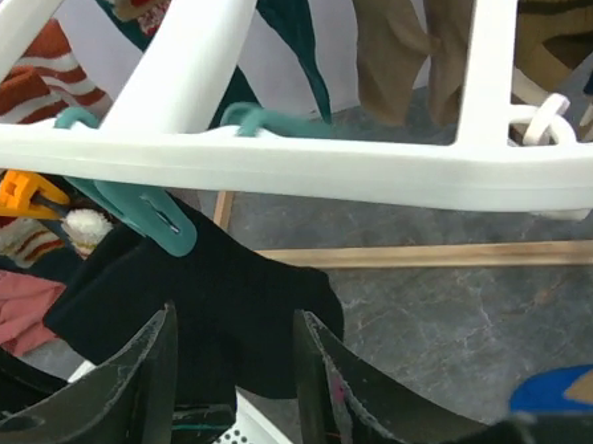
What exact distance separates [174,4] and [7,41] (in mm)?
73

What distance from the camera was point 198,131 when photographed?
0.15m

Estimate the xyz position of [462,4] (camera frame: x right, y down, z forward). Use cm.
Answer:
(13.2, -17.4, 44.1)

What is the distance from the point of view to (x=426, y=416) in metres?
0.08

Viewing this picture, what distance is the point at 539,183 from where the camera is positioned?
0.12 meters

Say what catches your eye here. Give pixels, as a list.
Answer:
- teal clip (153, 214)

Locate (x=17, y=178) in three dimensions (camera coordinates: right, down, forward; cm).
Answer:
(-11.9, -1.9, 21.1)

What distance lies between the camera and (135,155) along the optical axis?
0.436 feet

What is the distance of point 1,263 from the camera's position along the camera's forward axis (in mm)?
279

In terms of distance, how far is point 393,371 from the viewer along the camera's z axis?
0.58 m

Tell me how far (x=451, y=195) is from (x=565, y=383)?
496 mm

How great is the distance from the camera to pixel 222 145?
12.6 centimetres

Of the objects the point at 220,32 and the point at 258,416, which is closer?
the point at 220,32

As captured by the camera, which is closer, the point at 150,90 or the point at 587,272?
the point at 150,90

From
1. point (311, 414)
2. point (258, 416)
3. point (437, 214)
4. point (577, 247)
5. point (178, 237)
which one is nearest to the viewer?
point (311, 414)

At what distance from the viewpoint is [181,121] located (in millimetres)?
142

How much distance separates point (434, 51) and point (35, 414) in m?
0.49

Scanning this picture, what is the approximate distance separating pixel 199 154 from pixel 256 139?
0.049 ft
